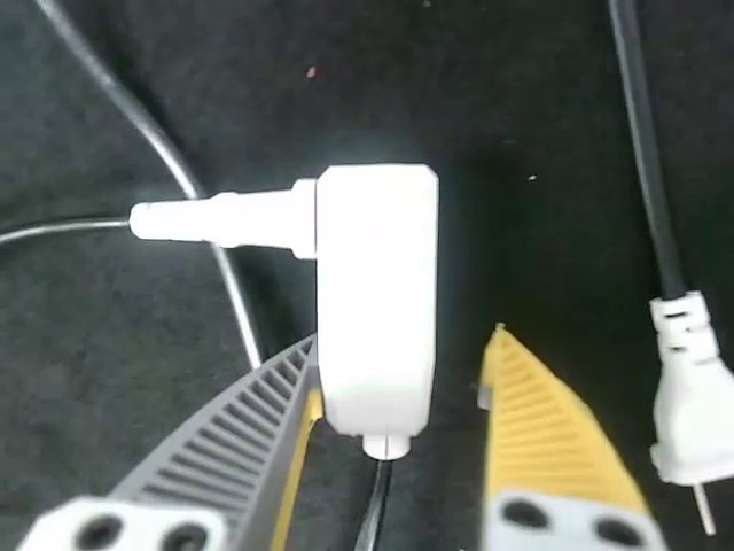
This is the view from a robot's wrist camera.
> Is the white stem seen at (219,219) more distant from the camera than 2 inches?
Yes
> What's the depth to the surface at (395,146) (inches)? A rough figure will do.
5 inches
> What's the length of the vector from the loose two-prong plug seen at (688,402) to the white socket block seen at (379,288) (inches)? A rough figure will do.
3 inches
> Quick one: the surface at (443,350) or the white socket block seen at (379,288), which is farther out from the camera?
The surface at (443,350)
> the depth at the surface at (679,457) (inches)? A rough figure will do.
4 inches
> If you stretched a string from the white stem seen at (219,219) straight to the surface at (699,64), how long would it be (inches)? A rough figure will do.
4 inches
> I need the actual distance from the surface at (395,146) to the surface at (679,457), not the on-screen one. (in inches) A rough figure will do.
4 inches
